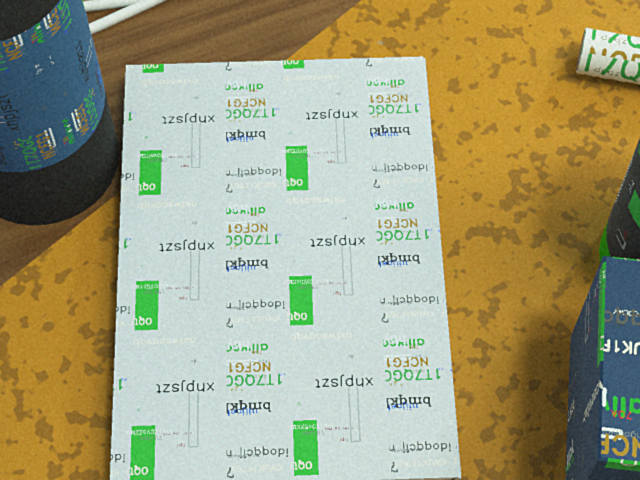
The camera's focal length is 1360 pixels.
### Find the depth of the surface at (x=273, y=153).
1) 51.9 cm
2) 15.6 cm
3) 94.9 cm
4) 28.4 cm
1

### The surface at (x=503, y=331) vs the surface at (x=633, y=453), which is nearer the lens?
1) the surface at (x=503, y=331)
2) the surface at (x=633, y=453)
2

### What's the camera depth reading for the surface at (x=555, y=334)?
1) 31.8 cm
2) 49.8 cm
2

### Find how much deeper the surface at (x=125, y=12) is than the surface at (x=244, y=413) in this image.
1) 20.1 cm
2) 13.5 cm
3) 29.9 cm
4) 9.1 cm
4

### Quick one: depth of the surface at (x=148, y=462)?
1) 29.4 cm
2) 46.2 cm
2

